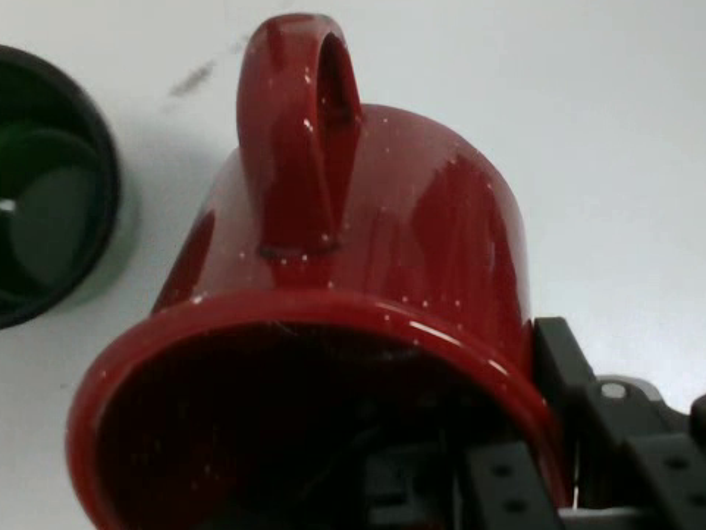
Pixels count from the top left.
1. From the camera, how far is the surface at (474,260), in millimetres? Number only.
165
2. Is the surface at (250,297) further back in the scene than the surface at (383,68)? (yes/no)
No.
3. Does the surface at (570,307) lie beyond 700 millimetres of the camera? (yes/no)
No.
